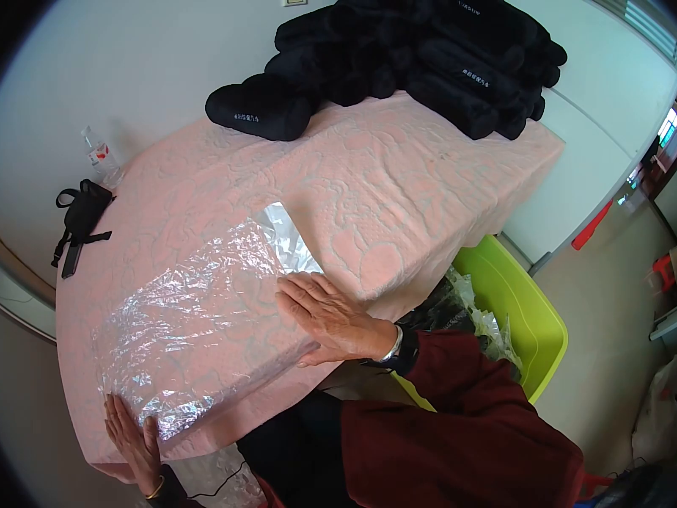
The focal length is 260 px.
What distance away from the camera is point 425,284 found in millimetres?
539

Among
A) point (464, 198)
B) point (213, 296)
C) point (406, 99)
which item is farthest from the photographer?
point (406, 99)

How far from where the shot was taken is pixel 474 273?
90.2 centimetres

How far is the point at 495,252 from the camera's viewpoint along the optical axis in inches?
30.54

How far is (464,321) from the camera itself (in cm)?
72.2

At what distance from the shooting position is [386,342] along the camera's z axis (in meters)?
0.317

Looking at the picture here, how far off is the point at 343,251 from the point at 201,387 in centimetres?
30.9

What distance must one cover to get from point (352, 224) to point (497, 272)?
67.2 cm

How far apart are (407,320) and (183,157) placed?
31.10 inches

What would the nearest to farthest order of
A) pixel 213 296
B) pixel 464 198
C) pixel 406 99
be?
1. pixel 213 296
2. pixel 464 198
3. pixel 406 99

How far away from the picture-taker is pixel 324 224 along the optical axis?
449 mm

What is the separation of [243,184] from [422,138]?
444mm

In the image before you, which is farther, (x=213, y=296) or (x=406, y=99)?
(x=406, y=99)

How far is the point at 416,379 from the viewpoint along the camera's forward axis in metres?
0.313

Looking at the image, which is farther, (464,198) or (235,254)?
(464,198)

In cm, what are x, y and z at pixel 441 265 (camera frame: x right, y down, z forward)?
(21.7, 2.4, 51.7)

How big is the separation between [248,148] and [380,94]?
44.6cm

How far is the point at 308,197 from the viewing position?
1.587ft

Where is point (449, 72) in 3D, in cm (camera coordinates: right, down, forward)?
(29.9, -51.6, 54.9)

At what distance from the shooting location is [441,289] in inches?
30.91

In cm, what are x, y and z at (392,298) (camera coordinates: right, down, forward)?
(10.9, 8.9, 51.2)

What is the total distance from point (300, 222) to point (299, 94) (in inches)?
11.93

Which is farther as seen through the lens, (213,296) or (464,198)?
(464,198)
